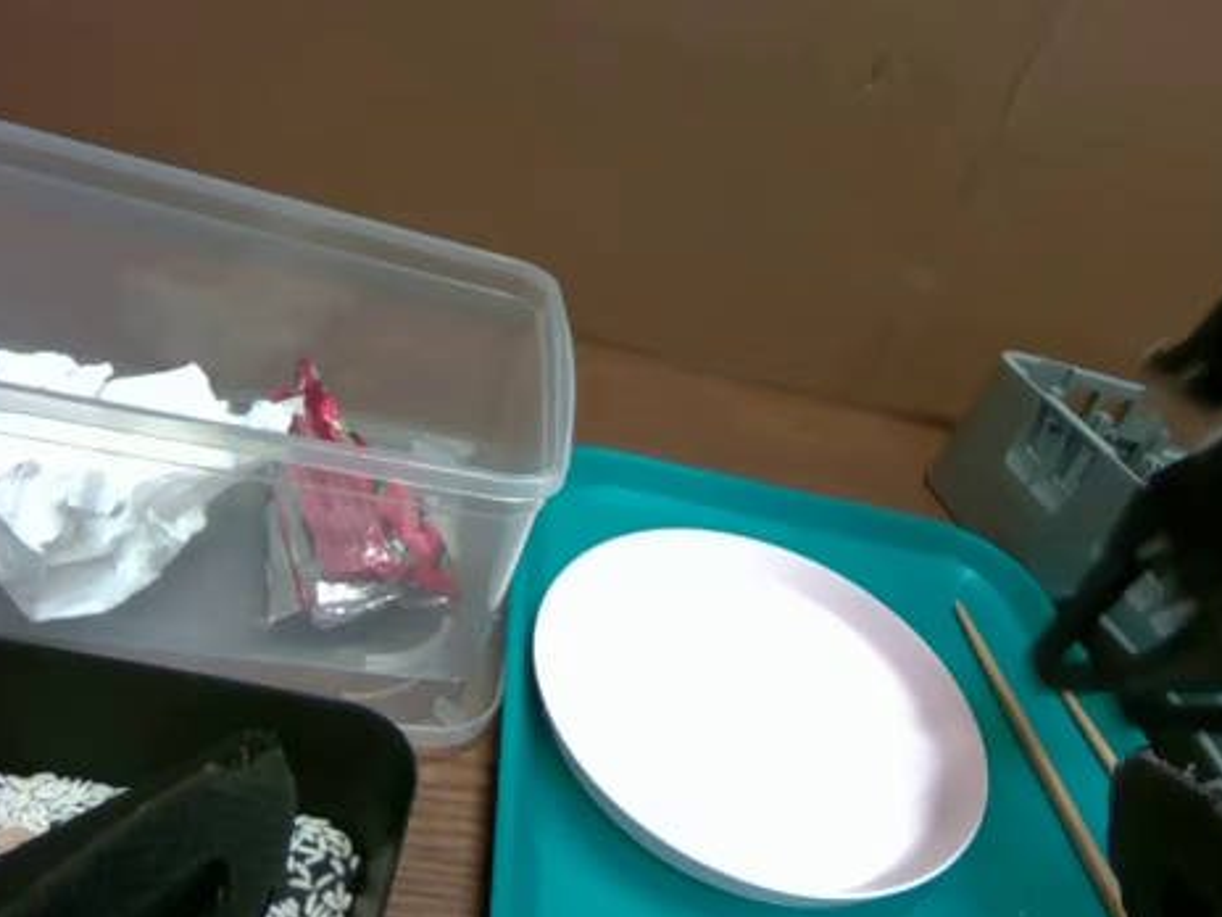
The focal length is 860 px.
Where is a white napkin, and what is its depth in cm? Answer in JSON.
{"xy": [67, 512], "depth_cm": 24.4}
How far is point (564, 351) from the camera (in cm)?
33.3
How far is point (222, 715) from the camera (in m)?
0.234
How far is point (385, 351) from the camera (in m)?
0.401
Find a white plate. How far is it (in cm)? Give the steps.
Position in the image: (759, 710)
Endpoints: (541, 612), (974, 829)
Span in the image = √((974 − 541)² + (829 − 612)²) = 484 px
Actual span ≈ 18.1 cm
Distance from the camera = focal length × actual span ÷ span in the image = 860 × 18.1 ÷ 484 = 32.2 cm
